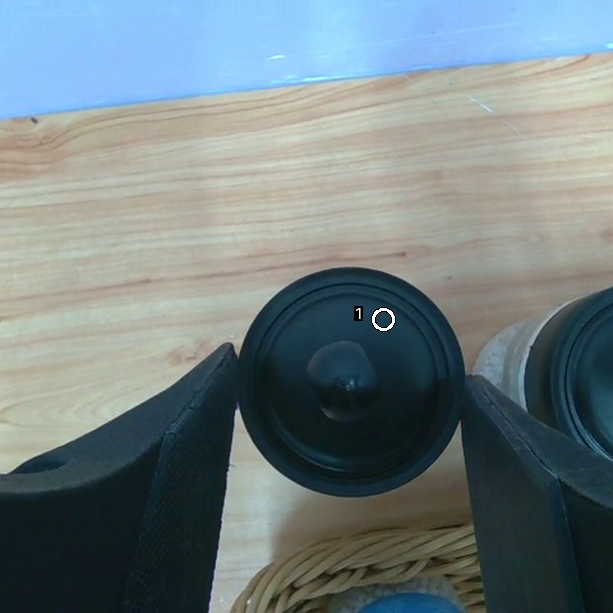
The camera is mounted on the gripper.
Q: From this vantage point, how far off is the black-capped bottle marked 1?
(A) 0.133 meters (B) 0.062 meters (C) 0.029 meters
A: A
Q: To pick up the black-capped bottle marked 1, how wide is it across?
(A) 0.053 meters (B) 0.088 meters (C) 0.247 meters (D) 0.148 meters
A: A
